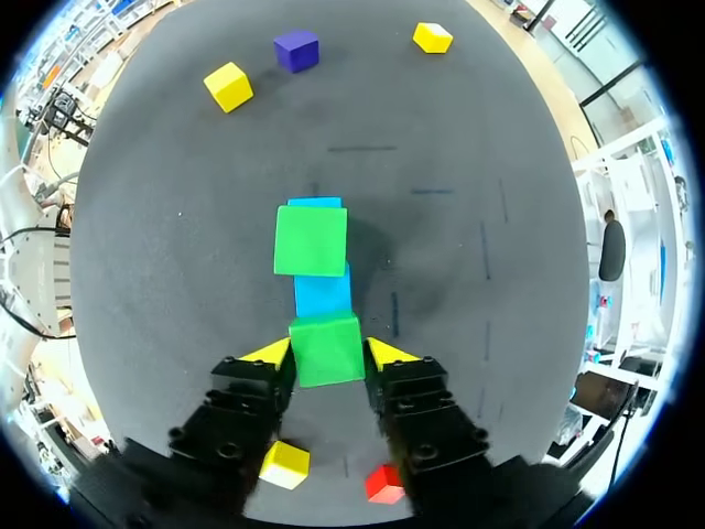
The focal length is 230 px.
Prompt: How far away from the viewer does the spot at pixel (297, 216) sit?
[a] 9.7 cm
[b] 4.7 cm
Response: a

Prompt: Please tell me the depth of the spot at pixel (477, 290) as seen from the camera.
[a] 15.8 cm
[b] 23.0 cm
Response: a

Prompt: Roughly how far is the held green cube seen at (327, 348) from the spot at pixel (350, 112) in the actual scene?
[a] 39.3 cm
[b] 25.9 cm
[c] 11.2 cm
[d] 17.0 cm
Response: d

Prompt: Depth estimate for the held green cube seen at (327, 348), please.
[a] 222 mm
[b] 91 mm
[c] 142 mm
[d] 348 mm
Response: b

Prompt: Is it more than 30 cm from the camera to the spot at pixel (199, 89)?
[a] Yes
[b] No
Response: b

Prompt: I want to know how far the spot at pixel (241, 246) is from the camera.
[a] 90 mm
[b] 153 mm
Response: b

